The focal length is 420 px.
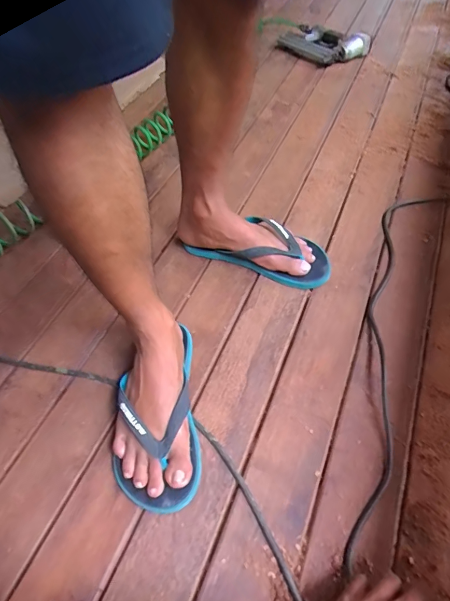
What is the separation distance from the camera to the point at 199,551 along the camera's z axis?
46.0 cm

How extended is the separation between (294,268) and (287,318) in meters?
0.085

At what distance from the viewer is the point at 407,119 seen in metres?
0.992

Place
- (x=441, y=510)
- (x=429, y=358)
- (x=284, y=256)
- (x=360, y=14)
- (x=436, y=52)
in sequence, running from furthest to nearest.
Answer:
1. (x=360, y=14)
2. (x=436, y=52)
3. (x=284, y=256)
4. (x=429, y=358)
5. (x=441, y=510)

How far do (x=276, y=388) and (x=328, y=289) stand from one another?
0.661 ft

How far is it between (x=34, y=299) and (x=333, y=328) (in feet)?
1.654

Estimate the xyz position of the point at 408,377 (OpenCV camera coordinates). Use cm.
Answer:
(25.3, 10.6, 57.3)

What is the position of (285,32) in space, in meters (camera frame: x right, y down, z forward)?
(0.192, -0.842, 1.306)

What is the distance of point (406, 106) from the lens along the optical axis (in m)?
1.027

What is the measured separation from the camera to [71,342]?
0.654 metres

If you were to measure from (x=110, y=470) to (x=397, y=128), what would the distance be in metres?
0.937

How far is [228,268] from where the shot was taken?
2.373ft

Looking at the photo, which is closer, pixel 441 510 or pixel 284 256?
pixel 441 510

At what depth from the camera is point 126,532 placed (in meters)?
0.476

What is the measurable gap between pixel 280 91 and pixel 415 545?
1.053 meters

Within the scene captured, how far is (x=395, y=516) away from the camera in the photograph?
1.545 feet

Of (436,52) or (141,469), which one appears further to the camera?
(436,52)

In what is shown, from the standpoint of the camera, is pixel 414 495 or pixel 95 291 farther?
pixel 95 291

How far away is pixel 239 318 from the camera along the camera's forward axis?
2.146 ft

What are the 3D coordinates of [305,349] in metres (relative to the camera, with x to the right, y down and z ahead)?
(0.118, 0.072, 0.614)

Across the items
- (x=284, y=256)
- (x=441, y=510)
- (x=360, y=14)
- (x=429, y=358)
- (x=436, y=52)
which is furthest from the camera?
(x=360, y=14)

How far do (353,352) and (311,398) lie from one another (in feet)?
0.325

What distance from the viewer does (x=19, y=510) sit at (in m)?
0.493
